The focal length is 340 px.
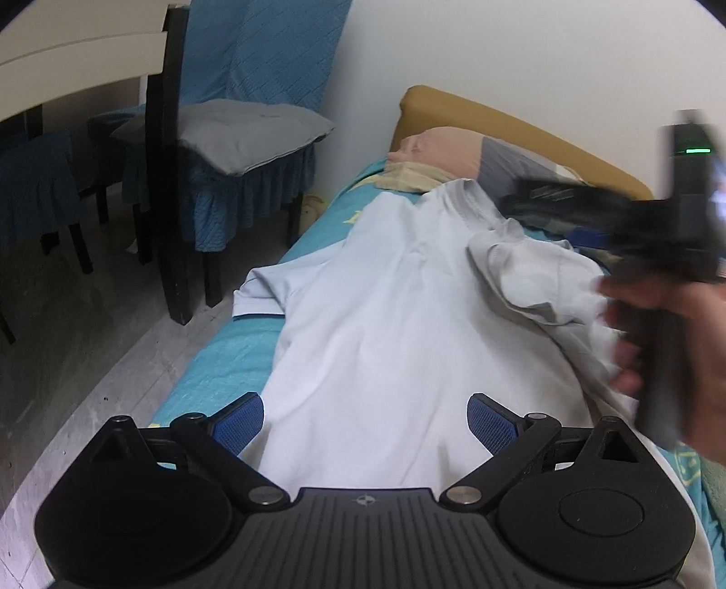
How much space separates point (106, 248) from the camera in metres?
0.850

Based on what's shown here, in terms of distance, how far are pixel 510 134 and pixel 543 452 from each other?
90.6cm

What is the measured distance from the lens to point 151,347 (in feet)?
2.165

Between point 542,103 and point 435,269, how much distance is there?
863mm

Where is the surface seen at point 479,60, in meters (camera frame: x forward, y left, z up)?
(0.771, -0.334, 0.769)

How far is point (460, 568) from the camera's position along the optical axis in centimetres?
4.0

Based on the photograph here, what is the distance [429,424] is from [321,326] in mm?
101

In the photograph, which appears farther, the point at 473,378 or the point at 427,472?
the point at 473,378

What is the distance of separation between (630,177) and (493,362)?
0.907 meters

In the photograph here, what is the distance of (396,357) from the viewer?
0.800 ft

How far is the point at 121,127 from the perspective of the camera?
524 millimetres

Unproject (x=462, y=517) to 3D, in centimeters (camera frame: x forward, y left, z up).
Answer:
(5.2, -1.7, -3.8)

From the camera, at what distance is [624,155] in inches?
29.04

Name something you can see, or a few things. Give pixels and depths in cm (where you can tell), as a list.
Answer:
- grey cushion (241, 132): 56.9 cm
- green fleece blanket (713, 480)
- teal bed sheet (236, 358): 24.0 cm
- pale grey T-shirt (386, 317): 27.2 cm

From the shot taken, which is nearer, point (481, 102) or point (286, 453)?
point (286, 453)

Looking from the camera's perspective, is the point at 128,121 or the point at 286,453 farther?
the point at 128,121

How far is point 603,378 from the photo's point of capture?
0.790 feet

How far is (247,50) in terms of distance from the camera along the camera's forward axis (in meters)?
0.754
